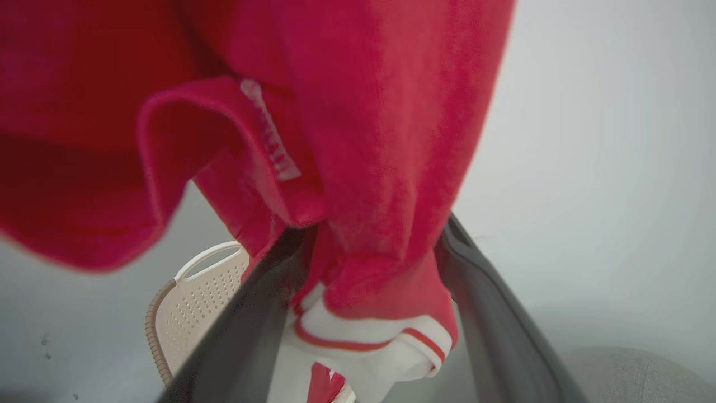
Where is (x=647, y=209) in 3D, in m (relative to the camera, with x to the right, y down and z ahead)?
(0.355, 0.010, 0.324)

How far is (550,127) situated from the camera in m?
0.377

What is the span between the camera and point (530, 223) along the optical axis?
1.451 ft

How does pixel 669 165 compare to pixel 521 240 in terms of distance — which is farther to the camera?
pixel 521 240

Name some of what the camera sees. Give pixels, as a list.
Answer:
- basket [195,303]
- hanging white-striped cuff [386,341]

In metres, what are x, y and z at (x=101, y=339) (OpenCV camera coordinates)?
(-0.434, 0.234, 0.444)

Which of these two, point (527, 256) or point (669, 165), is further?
point (527, 256)

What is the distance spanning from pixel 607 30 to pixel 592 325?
1.357 feet

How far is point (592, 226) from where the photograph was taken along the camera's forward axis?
376 millimetres

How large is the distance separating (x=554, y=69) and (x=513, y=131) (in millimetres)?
95

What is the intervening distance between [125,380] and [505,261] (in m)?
0.664

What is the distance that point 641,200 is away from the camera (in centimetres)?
32.6

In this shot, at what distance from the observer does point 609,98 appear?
12.54 inches

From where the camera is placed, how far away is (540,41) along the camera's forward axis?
13.81 inches

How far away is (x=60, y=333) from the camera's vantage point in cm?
43.1

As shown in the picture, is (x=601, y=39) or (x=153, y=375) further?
(x=153, y=375)

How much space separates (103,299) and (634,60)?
0.858 metres

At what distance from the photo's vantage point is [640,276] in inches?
13.81
